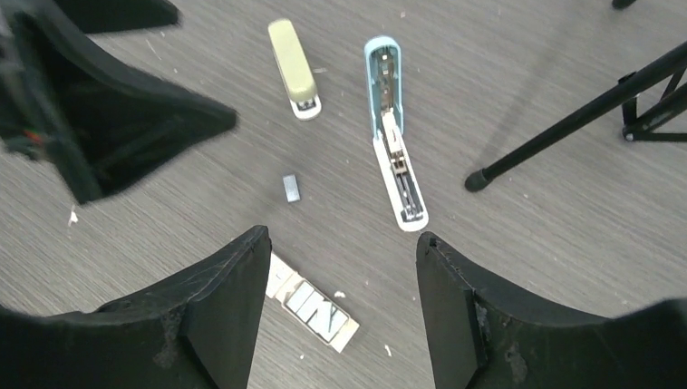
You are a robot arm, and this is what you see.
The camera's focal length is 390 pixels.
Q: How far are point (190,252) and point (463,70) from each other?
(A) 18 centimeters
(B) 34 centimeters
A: B
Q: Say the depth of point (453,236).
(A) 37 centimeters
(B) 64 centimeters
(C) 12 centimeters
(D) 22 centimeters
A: A
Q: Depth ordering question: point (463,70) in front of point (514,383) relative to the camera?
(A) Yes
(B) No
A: B
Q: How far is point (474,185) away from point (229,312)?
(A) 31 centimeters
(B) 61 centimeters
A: A
